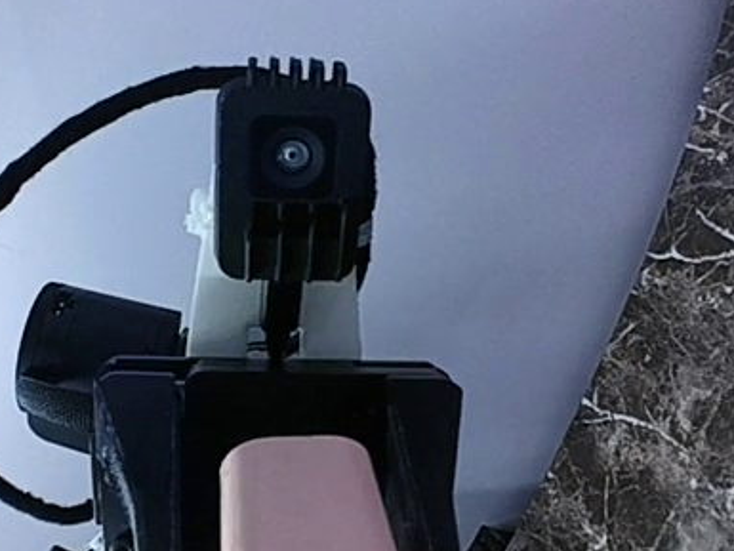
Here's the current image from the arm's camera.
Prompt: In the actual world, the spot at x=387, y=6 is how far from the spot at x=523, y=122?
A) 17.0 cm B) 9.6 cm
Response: A

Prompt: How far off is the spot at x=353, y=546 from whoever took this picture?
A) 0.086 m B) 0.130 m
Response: A

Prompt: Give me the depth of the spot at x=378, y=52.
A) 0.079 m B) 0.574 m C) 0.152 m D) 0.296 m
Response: B

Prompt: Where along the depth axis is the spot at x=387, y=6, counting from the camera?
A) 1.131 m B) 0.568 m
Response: B

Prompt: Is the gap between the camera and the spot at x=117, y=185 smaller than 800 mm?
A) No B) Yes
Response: B

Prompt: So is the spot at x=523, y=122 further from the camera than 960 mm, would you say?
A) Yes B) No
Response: B

